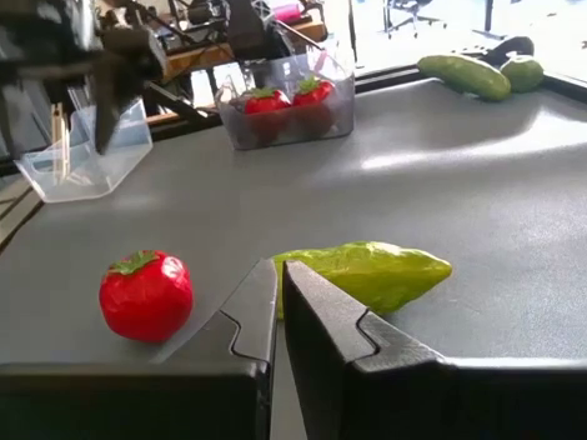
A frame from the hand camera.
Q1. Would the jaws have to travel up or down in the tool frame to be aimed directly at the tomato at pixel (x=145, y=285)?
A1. down

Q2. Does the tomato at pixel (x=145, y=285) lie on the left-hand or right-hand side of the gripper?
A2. left

